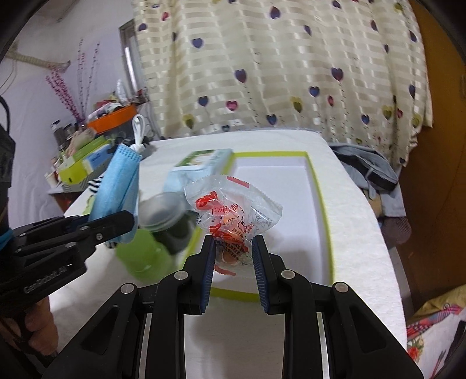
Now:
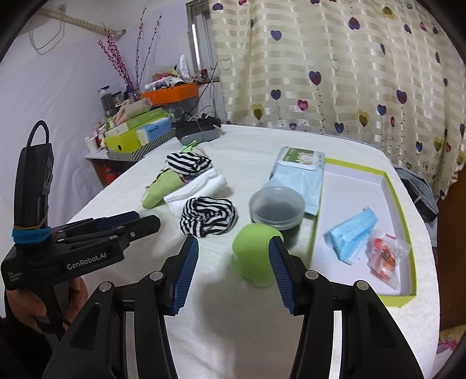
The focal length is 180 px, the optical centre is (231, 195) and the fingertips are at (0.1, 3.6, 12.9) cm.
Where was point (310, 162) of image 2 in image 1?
[201, 162]
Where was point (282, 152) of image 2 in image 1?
[183, 158]
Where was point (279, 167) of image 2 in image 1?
[171, 174]
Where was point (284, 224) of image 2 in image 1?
[157, 226]
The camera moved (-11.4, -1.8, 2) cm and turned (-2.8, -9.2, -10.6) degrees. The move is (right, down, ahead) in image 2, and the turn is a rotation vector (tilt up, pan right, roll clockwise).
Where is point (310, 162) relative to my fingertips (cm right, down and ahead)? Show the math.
In image 1: (201, 162)
Lens distortion: too large to triangulate
Depth ≈ 25.7 cm
Right of the camera ≈ 12.3 cm
Down from the camera ≈ -5.1 cm
Offset = (right, down, depth) - fingertips = (12.3, -5.1, 25.7) - (0.1, 3.6, 12.9) = (12.2, -8.7, 12.8) cm
Is that point where the fingertips would close? no
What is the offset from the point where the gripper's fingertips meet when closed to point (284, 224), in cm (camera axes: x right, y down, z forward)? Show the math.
In image 1: (157, 226)
Lens distortion: too large to triangulate
Depth ≈ 18.7 cm
Right of the camera ≈ 5.7 cm
Down from the camera ≈ 3.1 cm
Offset = (right, down, depth) - fingertips = (5.7, 3.1, 18.7) - (0.1, 3.6, 12.9) = (5.6, -0.5, 5.8) cm
Is that point where the fingertips would close? no
